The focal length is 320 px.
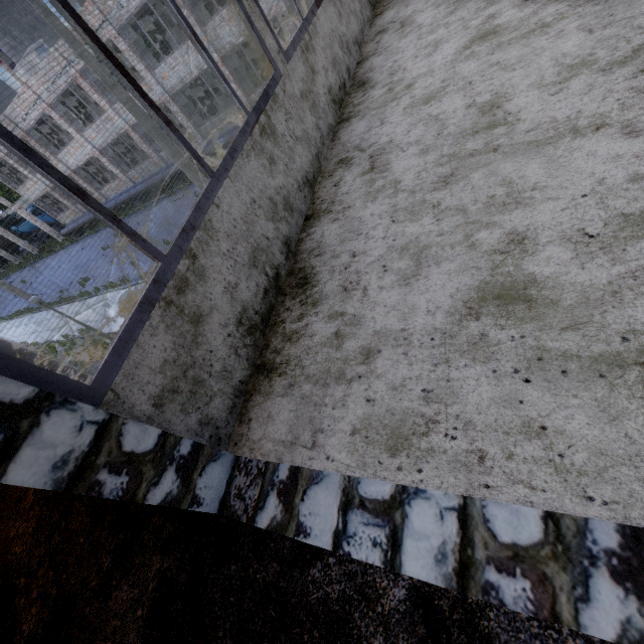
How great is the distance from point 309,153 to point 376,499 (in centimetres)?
298

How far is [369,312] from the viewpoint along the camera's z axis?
1966 millimetres

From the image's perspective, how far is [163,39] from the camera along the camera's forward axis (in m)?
42.9

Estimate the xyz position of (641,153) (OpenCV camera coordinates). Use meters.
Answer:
(1.61, -0.85, 1.63)

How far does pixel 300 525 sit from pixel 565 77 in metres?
3.22

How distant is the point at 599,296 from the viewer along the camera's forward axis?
138 centimetres

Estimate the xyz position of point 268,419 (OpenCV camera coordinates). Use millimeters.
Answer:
(-322, 580, 1924)

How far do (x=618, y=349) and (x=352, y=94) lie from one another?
4.00m

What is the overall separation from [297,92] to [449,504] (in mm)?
3460

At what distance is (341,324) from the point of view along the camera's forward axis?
203cm

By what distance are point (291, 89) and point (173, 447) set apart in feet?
10.2

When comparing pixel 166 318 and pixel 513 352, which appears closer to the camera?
pixel 513 352

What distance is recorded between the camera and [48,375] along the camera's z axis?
1.26 meters

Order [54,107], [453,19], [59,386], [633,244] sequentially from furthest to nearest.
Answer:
1. [54,107]
2. [453,19]
3. [633,244]
4. [59,386]

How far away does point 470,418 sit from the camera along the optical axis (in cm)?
138

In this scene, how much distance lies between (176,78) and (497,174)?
23382 millimetres

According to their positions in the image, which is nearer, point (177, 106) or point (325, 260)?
point (325, 260)

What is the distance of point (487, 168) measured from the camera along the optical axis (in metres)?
2.11

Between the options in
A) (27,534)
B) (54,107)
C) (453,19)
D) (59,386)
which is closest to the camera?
(59,386)

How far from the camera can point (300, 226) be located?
9.41 feet

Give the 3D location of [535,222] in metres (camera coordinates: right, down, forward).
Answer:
(1.14, -0.53, 1.72)

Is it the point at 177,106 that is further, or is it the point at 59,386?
the point at 177,106

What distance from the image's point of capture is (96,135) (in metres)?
23.3
